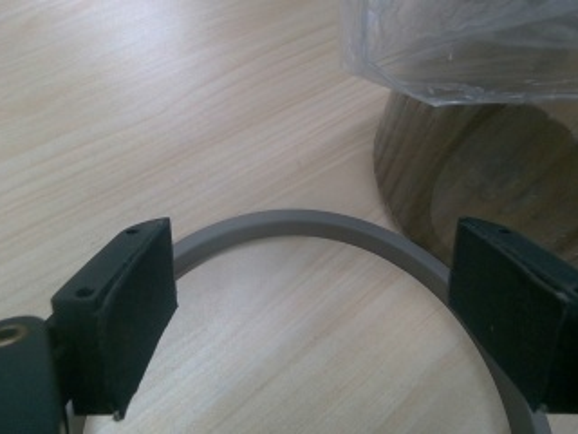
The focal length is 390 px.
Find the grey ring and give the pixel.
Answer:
(298,225)

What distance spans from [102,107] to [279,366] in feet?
0.632

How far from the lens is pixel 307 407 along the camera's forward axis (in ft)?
0.589

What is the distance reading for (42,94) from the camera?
24.6 centimetres

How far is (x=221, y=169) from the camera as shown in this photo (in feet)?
0.774

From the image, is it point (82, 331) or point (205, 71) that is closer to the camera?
point (82, 331)

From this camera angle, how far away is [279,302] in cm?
20.1

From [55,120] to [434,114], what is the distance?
0.220m

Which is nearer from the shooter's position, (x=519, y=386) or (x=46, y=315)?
(x=519, y=386)

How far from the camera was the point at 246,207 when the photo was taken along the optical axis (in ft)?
0.740

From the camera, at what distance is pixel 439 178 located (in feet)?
0.647

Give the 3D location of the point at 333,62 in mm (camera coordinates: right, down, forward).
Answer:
(33, -116, 294)

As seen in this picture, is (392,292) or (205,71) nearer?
(392,292)

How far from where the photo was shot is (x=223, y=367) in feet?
0.600

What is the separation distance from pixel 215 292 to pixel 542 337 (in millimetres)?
154

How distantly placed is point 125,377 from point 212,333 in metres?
0.121

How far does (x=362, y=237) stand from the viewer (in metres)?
0.215

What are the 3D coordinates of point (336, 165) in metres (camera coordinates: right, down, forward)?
(0.030, -0.032, 0.248)
